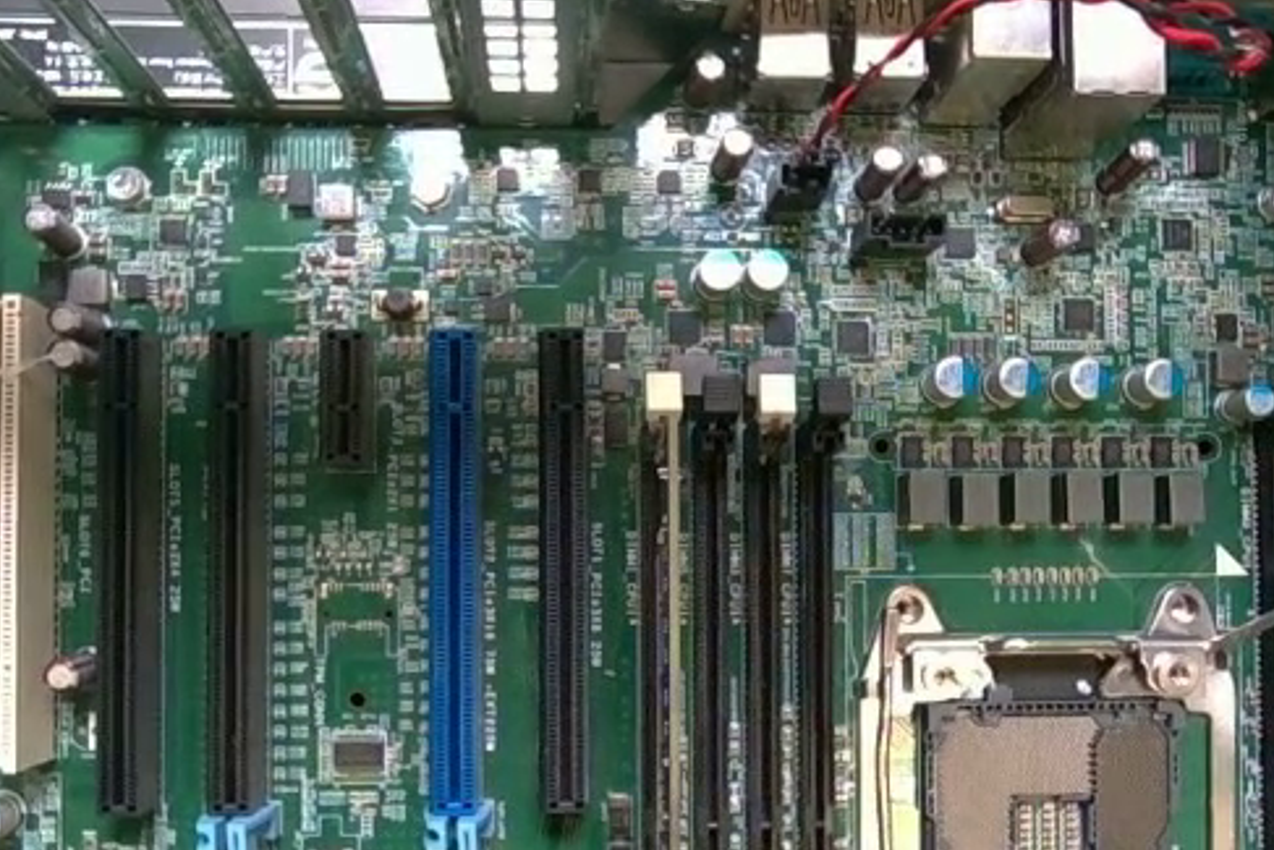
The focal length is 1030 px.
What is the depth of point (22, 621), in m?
0.184
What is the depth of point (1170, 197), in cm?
20.9
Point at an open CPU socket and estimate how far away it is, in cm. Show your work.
Location: (1055, 843)
Edge pixels: (856, 825), (1240, 822)
Size in pixels = √((1240 - 856)² + (825 - 822)²) = 384 px
Actual size ≈ 7.9 cm
Distance from the camera = focal length · actual size / size in pixels = 1030 · 7.9 / 384 = 21.2 cm
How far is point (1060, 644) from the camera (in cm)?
20.3
